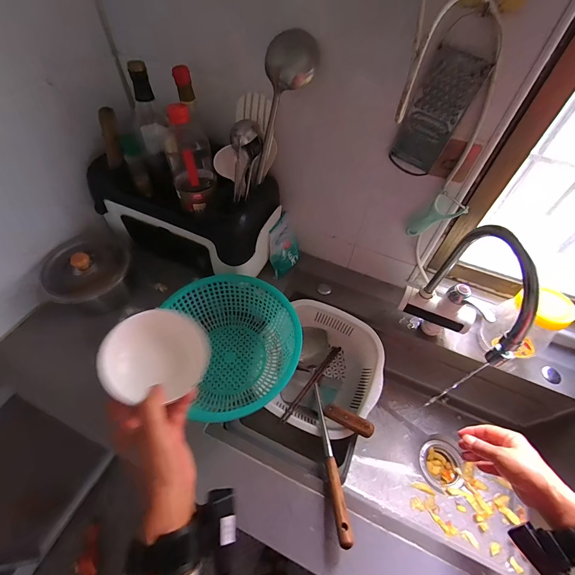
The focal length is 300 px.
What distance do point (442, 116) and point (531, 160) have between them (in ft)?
0.960

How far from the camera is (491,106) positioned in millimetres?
431

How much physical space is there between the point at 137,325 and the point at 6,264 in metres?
0.430

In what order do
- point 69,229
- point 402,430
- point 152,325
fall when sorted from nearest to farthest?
point 152,325 < point 69,229 < point 402,430

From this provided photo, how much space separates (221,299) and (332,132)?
40.6cm

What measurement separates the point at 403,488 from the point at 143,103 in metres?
0.945

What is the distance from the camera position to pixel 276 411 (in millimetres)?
598

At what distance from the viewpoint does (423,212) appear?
1.885 ft

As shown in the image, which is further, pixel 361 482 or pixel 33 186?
pixel 361 482

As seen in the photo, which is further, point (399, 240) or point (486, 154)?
point (399, 240)

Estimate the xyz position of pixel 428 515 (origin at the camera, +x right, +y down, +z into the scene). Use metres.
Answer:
(0.298, 0.483, 0.634)

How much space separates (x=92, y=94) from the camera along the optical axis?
23.84 inches

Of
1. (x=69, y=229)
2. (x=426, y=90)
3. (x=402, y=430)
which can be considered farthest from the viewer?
(x=402, y=430)

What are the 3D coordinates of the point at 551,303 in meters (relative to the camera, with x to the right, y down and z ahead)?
(0.519, 0.032, 0.589)

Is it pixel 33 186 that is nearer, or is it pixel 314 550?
pixel 314 550

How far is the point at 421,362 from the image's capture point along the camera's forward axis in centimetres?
69.9

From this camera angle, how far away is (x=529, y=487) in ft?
1.329

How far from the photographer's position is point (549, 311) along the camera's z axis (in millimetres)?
603

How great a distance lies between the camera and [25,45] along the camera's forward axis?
0.498m

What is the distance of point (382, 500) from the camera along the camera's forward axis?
2.134 ft

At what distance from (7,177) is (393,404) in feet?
3.151

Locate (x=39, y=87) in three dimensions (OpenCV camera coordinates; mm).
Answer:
(-444, -357, 536)

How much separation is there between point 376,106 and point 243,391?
56.7 centimetres
